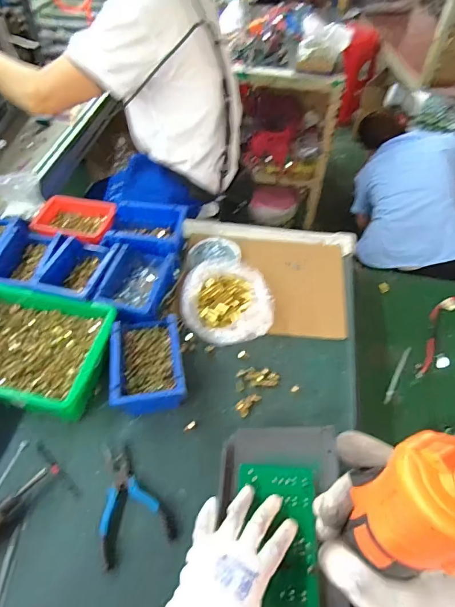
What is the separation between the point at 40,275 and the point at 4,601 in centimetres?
45.6

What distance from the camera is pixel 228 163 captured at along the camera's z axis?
91.9 cm

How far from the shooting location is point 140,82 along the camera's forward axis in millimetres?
805

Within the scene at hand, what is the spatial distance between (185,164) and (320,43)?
835mm

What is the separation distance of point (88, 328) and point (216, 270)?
24.6cm

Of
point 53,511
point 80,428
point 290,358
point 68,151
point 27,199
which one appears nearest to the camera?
point 53,511

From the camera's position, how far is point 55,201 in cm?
84.6

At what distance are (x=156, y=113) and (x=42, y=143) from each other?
42.2 cm

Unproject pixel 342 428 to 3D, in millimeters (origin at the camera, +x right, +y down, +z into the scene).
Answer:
(172, 186, 595)

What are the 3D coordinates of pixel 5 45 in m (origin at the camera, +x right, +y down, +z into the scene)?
(-0.582, -0.676, 1.044)

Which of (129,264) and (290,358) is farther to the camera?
(129,264)

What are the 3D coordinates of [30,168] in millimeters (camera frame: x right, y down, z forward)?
(-516, -353, 1042)

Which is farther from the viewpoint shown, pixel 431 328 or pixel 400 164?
pixel 400 164

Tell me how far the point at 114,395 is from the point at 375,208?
1.32 m

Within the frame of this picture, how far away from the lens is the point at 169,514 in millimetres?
523

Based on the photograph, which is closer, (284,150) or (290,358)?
(290,358)

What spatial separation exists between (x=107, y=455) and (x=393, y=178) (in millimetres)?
1425

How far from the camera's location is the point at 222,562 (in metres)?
0.41

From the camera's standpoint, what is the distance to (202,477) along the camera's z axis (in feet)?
1.83

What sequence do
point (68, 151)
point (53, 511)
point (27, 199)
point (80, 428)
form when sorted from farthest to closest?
1. point (68, 151)
2. point (27, 199)
3. point (80, 428)
4. point (53, 511)

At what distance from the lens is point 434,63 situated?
2.15 metres

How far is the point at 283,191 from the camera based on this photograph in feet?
6.34

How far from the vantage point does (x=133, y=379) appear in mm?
613
